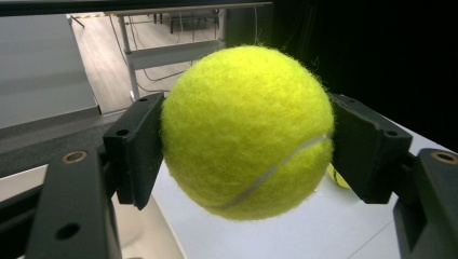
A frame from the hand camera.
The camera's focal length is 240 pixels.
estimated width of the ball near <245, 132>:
6.8cm.
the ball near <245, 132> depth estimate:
7.7cm.
